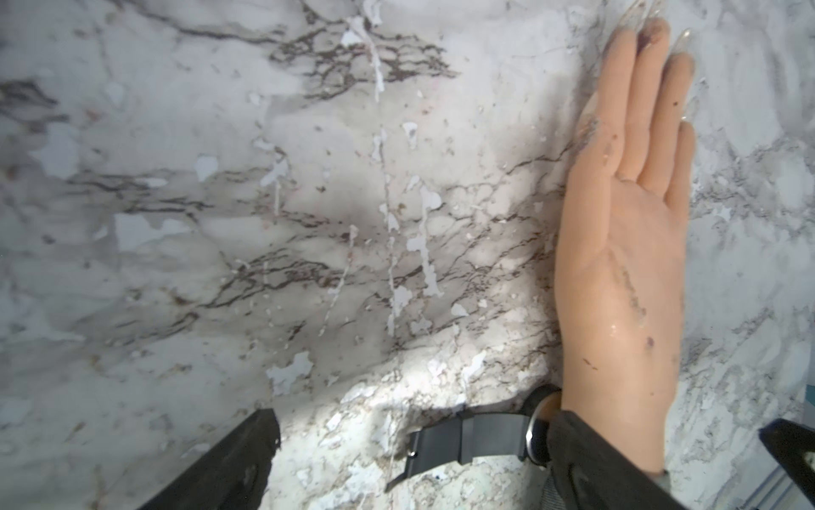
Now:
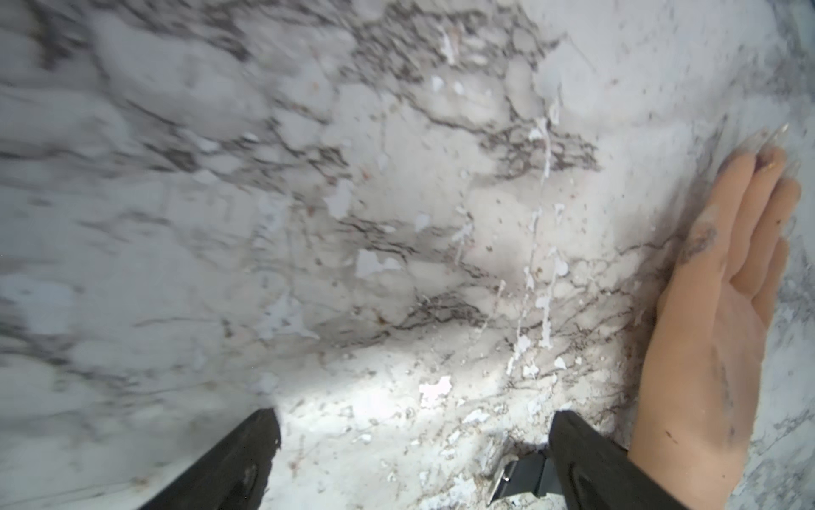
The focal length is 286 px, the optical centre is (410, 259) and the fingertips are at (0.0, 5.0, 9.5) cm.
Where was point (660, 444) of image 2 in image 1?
[582, 375]
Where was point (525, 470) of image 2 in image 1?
[438, 438]
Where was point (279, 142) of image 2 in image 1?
out of view
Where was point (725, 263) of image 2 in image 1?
[616, 157]
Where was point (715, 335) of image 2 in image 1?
[611, 238]
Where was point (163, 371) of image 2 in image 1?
out of view
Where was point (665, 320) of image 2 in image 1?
[563, 236]
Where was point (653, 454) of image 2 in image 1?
[579, 388]
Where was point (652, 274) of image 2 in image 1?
[555, 192]
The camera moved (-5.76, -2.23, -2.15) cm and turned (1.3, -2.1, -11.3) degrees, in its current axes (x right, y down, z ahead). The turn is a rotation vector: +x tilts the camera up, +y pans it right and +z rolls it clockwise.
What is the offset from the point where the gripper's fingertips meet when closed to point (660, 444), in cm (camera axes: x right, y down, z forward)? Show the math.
Same point in image 1: (582, 375)
Lens distortion: small
With the camera's turn undone = (582, 375) rotated by (-1.3, 2.1, 11.3) degrees = (571, 419)
Parallax in x = 571 - 660 = -89 px
Pixels from centre = 571 - 410 = 161 px
Depth = (focal length * move right - pixels from centre * move ahead) / parallax = (286 * (-5.76) - 161 * (-2.15)) / (-89) = (-1647.36 - (-346.15)) / (-89) = -1301.21 / (-89) = 14.6 cm
Right of the camera ~ 12.8 cm
Down from the camera ~ 8.8 cm
Offset = (right, down, depth) - fingertips = (12.8, 8.8, 14.6) - (0.0, 5.0, 9.5) = (12.8, 3.8, 5.1) cm
Between the fingers? no
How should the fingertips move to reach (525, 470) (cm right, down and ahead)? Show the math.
Same point in image 1: (438, 438)
Lens distortion: small
With the camera's turn undone = (438, 438) rotated by (-1.3, 2.1, 11.3) degrees = (412, 451)
Parallax in x = 412 - 525 = -113 px
Pixels from centre = 412 - 410 = 2 px
Depth = (focal length * move right - pixels from centre * move ahead) / parallax = (286 * (-5.76) - 2 * (-2.15)) / (-113) = (-1647.36 - (-4.3)) / (-113) = -1643.06 / (-113) = 14.5 cm
Right of the camera ~ 5.8 cm
Down from the camera ~ 10.0 cm
Offset = (right, down, depth) - fingertips = (5.8, 10.0, 14.5) - (0.0, 5.0, 9.5) = (5.8, 5.0, 5.0) cm
Between the fingers? no
